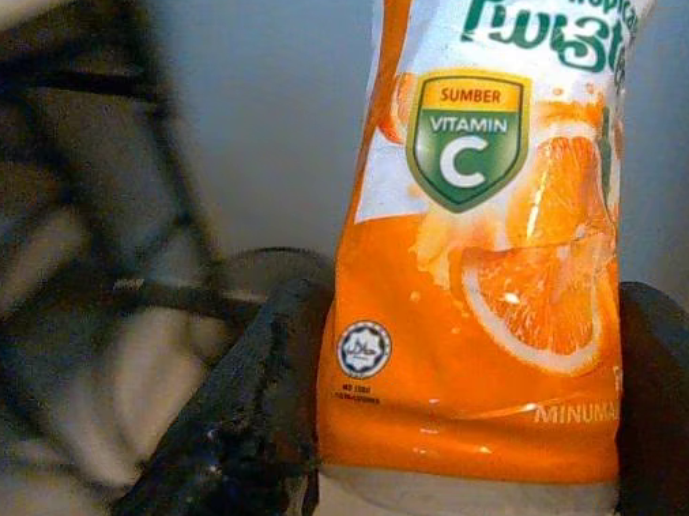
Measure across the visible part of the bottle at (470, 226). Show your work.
Physical size ~ 4.1 cm
Endpoints: (347, 216), (617, 238)
Size in the image = sqrt((617 - 347)**2 + (238 - 216)**2) = 271 px
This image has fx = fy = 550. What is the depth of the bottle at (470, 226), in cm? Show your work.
Distance from the camera = focal length * physical size / size in the image = 550 * 4.1 / 271 = 8.3 cm
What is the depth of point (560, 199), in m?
0.079
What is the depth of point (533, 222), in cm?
7.8
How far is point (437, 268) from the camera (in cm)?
7.7
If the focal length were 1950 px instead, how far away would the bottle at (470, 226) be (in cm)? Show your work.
Distance from the camera = focal length * physical size / size in the image = 1950 * 4.1 / 271 = 29.5 cm
